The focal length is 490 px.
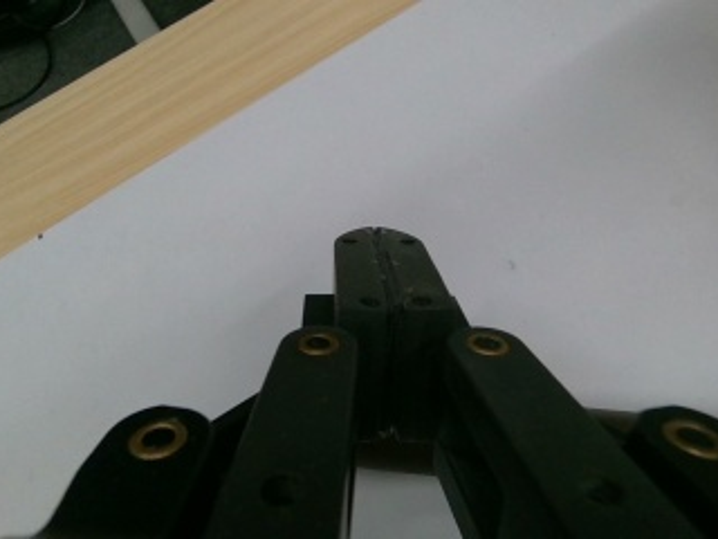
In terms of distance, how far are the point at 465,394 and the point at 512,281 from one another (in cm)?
7.9

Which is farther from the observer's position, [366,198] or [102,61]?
[102,61]

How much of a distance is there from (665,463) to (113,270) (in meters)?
0.155

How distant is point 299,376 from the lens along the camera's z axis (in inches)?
2.64

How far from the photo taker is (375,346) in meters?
0.083

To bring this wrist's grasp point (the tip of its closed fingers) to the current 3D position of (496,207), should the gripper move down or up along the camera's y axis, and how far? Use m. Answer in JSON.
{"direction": "up", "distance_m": 0.021}

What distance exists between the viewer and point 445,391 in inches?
3.14

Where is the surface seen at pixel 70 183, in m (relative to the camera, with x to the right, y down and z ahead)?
(-0.126, -0.038, 0.207)

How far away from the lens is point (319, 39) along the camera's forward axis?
0.228m

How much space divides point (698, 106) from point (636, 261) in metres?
0.063

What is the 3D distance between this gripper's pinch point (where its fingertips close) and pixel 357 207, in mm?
51

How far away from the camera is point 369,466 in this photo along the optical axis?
0.119 m

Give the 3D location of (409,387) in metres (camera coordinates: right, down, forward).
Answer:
(0.009, 0.020, 0.084)

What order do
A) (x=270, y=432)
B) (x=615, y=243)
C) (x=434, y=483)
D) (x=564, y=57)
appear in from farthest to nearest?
1. (x=564, y=57)
2. (x=615, y=243)
3. (x=434, y=483)
4. (x=270, y=432)

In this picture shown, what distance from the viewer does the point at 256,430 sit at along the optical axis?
5.7 centimetres

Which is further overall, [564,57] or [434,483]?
[564,57]

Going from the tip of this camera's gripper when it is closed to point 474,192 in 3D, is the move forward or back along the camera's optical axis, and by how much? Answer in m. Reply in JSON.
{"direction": "forward", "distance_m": 0.043}

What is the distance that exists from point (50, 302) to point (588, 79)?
196 millimetres

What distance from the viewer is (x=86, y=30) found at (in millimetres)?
1270

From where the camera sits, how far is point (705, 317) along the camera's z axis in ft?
0.429

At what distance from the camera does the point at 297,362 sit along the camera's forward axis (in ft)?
0.229

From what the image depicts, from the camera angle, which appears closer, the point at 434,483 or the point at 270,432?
the point at 270,432

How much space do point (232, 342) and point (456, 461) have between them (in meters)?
0.084

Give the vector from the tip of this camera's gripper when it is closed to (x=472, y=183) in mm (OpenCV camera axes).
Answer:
(30, -30, 45)

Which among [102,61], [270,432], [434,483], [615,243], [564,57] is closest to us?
[270,432]

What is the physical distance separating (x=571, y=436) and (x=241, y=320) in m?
0.106

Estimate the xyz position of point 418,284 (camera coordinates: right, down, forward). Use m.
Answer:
(0.011, 0.003, 0.089)
